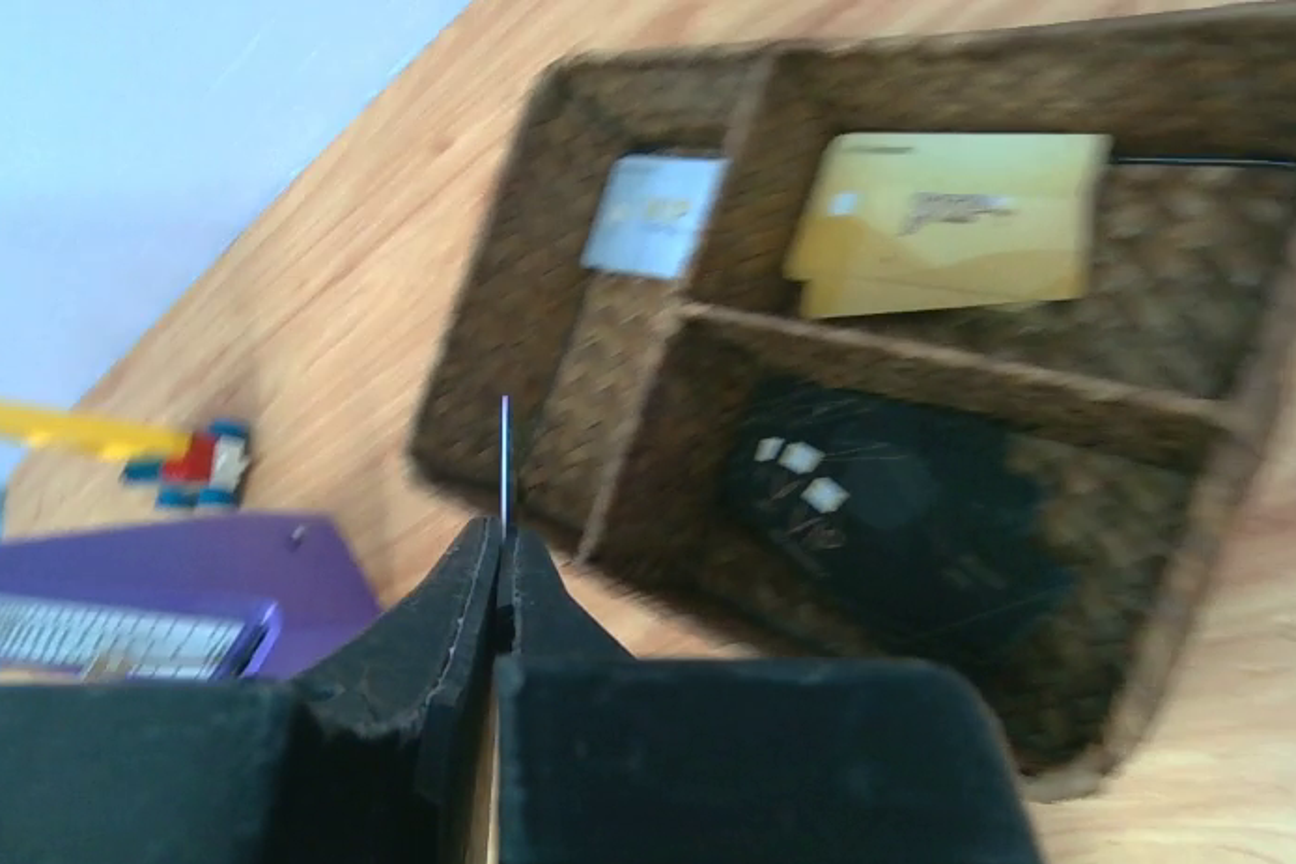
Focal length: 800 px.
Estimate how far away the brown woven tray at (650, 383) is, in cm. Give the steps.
Actual size ≈ 26.7 cm
Opposite edges: (507, 165), (1269, 432)
Size in the image = √((1269 − 507)² + (432 − 165)²) = 807 px
Distance = focal length × actual size ÷ size in the image = 800 × 26.7 ÷ 807 = 26.5 cm
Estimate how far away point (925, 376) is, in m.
0.23
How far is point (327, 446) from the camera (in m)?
0.51
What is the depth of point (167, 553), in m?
0.40
